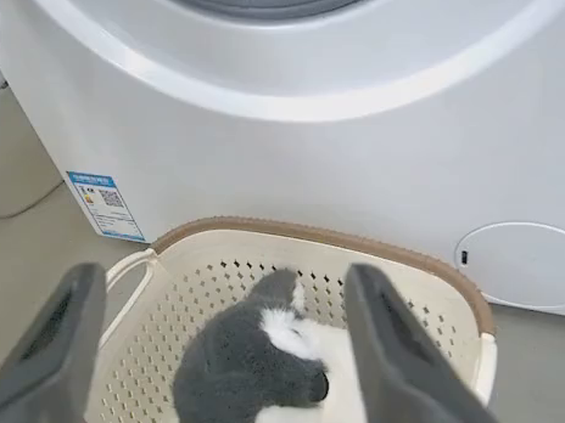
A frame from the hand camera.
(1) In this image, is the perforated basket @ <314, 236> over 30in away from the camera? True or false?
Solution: False.
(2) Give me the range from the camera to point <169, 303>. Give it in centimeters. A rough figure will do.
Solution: 56cm.
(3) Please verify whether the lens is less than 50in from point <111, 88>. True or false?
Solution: True.
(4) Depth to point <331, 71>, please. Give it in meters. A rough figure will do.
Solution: 0.48m.
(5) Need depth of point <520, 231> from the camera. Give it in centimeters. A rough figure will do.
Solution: 50cm.
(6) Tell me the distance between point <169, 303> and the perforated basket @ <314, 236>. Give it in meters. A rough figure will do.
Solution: 0.15m.
